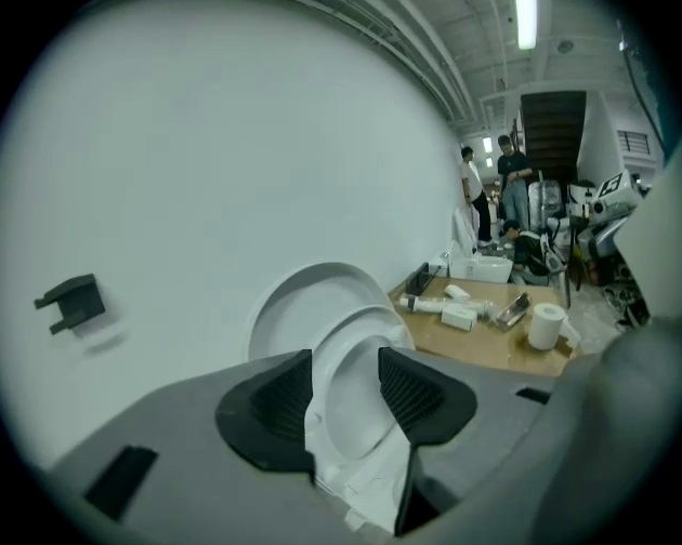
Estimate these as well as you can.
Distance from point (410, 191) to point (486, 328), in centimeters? roughly 87.7 cm
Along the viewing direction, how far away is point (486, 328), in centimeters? roughly 42.7 cm
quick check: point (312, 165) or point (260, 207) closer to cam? point (260, 207)
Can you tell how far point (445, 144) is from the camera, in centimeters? roughly 154.6 cm
